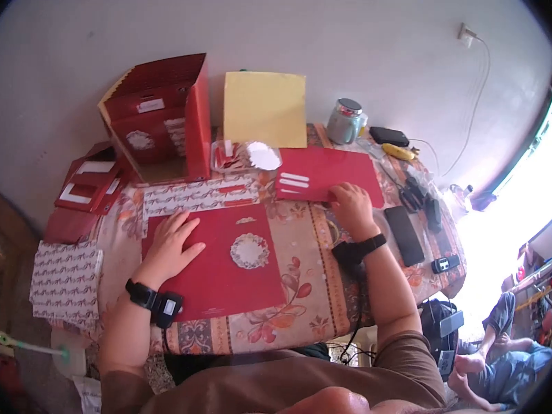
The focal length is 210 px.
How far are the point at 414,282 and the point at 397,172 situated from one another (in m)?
0.33

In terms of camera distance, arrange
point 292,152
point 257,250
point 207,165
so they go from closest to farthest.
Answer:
1. point 257,250
2. point 207,165
3. point 292,152

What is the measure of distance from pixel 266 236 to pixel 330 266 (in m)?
0.14

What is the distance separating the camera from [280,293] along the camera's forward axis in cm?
35.9

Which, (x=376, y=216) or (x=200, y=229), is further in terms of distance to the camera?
(x=376, y=216)

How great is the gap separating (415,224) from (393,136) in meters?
0.35

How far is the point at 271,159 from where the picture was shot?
0.48m

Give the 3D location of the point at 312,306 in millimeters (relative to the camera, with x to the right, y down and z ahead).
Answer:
(68, 180, 353)

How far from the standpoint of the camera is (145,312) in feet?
0.88

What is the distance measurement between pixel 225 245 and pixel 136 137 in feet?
0.99

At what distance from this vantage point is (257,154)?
0.48 m

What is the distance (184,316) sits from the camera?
0.32 metres

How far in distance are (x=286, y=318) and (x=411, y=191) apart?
1.528ft

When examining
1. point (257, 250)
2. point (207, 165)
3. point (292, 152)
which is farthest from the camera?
point (292, 152)

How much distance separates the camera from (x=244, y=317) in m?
0.33

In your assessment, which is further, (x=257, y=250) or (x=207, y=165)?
(x=207, y=165)

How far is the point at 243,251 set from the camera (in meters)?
0.40

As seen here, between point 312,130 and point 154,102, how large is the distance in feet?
1.52

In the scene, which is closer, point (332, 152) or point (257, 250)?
point (257, 250)

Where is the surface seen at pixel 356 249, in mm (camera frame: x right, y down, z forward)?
(157, 83, 392)

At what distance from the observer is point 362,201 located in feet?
1.29

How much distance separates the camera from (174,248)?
0.33 metres

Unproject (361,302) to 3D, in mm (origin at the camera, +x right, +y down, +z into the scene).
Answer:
(166, 184, 356)
